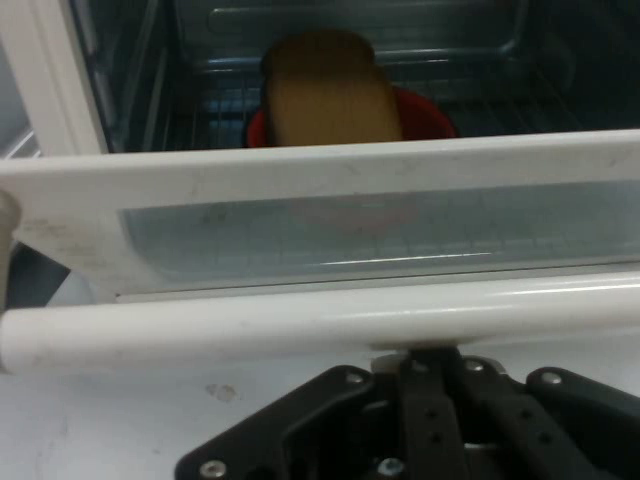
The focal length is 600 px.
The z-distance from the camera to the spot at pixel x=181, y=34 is 24.8 inches.
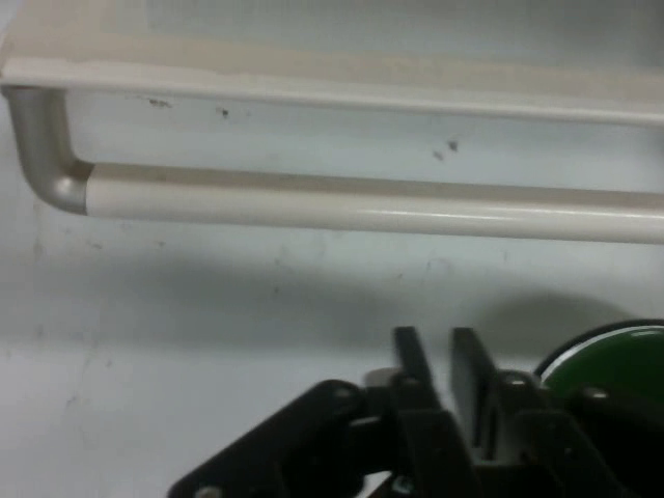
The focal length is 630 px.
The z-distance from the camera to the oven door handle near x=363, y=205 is 9.0 inches.
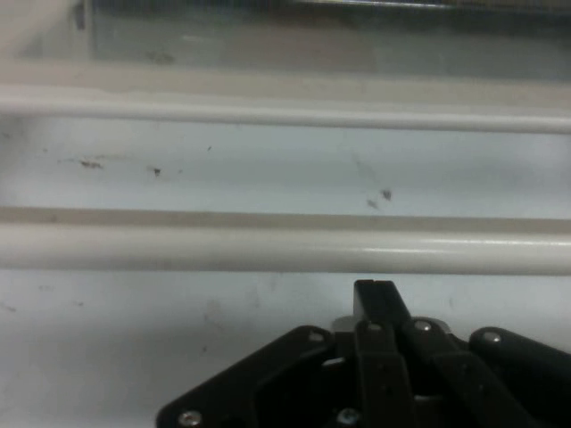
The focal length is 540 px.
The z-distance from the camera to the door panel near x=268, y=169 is 12.1 inches.
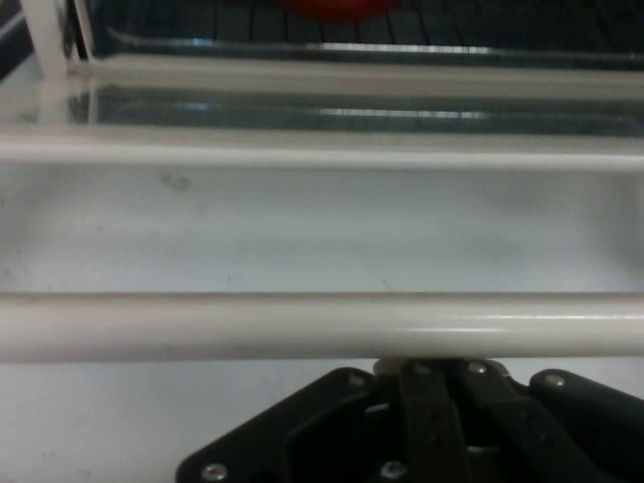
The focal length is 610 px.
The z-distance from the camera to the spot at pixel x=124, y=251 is 13.2 inches.
